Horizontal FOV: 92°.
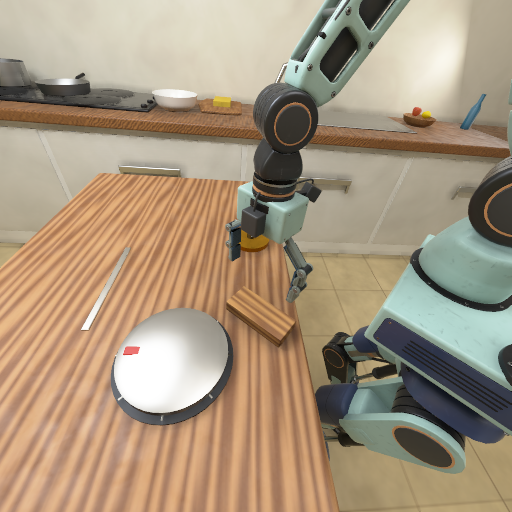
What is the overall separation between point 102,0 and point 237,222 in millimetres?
1977

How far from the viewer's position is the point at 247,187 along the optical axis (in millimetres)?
369

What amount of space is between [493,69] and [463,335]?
8.281 feet

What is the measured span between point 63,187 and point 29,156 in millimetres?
216

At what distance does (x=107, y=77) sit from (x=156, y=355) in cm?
208.4

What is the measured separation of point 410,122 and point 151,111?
67.97 inches

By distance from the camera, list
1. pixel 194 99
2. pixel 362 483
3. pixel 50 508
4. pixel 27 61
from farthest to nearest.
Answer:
1. pixel 27 61
2. pixel 194 99
3. pixel 362 483
4. pixel 50 508

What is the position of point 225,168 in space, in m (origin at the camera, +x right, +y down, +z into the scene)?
(-0.190, -0.545, 1.531)

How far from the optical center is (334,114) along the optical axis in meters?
1.793

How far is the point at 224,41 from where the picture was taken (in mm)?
1608

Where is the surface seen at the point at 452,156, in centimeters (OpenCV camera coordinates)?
(124.8, -63.2, 156.1)

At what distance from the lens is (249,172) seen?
1556mm

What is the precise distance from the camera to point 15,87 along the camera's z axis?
1493mm

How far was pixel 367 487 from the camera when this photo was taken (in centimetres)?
96.5

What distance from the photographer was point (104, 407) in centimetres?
38.2

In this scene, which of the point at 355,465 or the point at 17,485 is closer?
the point at 17,485

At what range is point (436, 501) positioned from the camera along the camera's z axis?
952 millimetres

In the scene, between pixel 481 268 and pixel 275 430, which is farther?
pixel 275 430

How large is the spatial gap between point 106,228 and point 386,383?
81.7 centimetres

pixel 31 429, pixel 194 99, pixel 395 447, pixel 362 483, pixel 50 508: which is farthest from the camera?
pixel 194 99

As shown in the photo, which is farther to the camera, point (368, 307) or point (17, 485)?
point (368, 307)

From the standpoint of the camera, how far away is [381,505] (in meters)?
0.930

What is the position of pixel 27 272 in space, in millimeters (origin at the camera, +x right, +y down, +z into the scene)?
(-529, 38, 569)
